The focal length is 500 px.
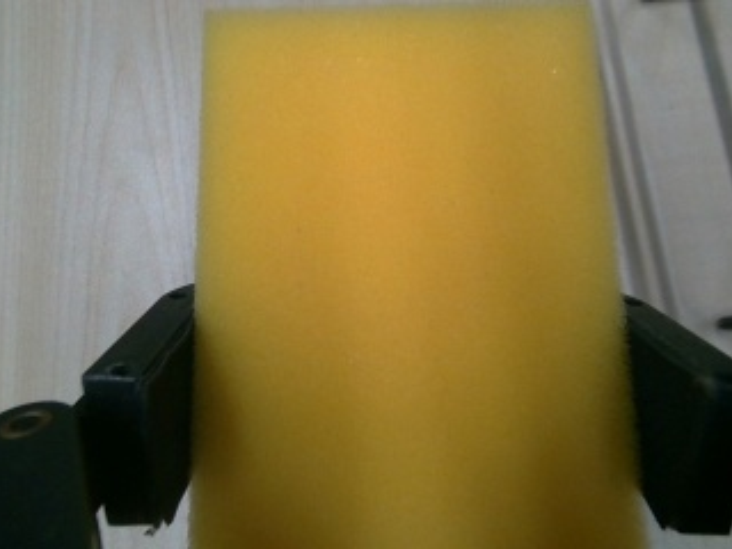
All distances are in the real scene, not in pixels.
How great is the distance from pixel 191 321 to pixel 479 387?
4.2 centimetres

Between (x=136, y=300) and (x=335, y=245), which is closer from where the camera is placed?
(x=335, y=245)

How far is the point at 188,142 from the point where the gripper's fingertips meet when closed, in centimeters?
9.1

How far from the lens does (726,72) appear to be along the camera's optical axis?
0.521 feet

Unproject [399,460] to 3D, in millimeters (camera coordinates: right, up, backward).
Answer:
(4, -25, -66)

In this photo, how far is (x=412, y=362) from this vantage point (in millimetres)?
67

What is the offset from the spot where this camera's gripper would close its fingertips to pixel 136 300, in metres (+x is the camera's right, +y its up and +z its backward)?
(-0.075, -0.002, -0.036)

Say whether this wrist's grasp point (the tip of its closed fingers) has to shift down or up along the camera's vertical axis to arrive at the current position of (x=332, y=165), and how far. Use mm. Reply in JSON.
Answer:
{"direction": "up", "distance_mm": 22}

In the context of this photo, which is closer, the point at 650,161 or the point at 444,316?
the point at 444,316

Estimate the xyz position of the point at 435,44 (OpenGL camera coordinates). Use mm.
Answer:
(10, 34, -73)

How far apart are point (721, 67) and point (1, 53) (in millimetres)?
237

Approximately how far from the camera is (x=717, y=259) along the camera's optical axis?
0.149m

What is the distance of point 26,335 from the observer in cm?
14.8

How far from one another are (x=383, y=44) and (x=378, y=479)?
0.201ft

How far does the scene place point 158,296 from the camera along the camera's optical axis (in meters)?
0.149

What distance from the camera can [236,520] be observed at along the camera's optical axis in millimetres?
65

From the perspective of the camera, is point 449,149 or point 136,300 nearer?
point 449,149

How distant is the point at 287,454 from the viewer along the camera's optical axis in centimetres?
6.5

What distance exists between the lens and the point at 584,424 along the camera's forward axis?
6.8 centimetres

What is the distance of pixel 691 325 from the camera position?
0.477 feet

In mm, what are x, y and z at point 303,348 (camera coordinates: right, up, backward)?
(-9, -10, -67)

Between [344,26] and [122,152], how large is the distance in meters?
0.113

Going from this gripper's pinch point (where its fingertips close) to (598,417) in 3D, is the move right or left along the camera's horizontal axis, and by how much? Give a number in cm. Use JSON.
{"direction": "right", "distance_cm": 2.7}

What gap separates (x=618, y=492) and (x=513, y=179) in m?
0.045
